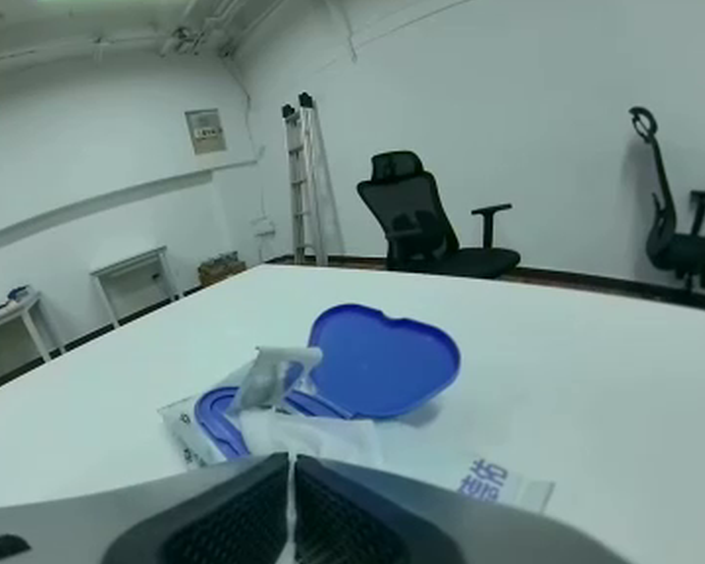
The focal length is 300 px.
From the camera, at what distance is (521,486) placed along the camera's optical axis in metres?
0.10

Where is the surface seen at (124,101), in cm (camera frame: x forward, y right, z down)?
(236.6, -229.7, -202.9)

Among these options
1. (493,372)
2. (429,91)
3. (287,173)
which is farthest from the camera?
(287,173)

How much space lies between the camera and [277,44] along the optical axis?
2.83m

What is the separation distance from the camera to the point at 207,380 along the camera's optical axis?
24.6cm

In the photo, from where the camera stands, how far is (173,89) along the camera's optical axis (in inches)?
108.39

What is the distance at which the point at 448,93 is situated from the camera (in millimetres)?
2122

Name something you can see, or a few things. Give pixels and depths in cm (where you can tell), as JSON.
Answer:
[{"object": "lid", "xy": [381, 360], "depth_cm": 19.1}, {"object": "white wet wipe", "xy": [295, 431]}, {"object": "pack", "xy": [195, 427]}]

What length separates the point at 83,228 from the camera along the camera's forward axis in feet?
7.36

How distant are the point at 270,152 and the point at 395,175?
2.32 metres

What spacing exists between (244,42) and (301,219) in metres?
2.41

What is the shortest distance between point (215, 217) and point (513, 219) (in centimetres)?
311.7

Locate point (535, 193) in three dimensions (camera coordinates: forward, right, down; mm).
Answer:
(2015, 1309, -639)

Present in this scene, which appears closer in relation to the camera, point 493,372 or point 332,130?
point 493,372

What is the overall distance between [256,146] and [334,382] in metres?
4.05

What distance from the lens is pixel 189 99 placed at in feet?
9.55

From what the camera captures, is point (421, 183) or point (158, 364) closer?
point (158, 364)

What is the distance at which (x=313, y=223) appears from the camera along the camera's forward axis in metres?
3.06
